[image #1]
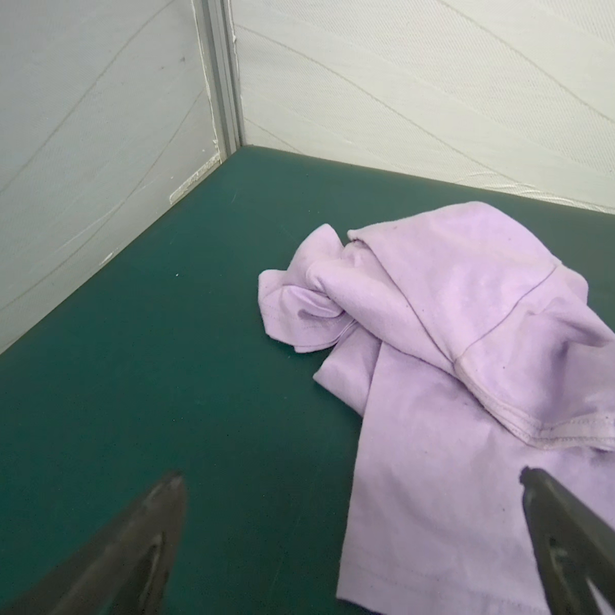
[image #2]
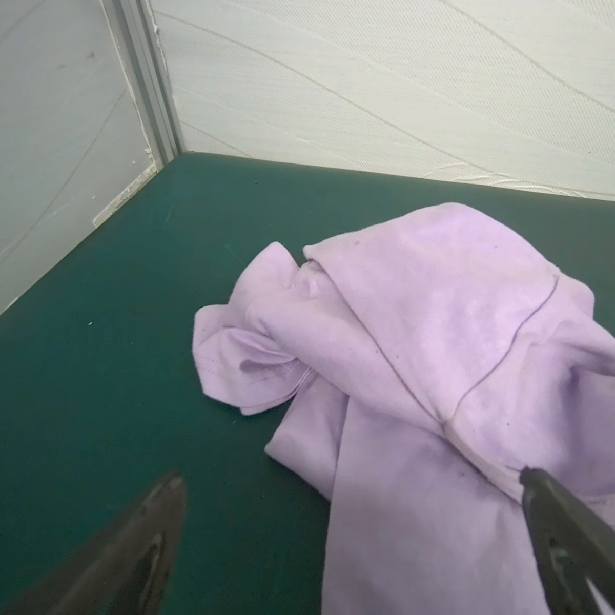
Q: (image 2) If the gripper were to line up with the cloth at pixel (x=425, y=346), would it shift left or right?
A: right
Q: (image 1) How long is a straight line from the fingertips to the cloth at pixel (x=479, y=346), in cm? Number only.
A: 13.2
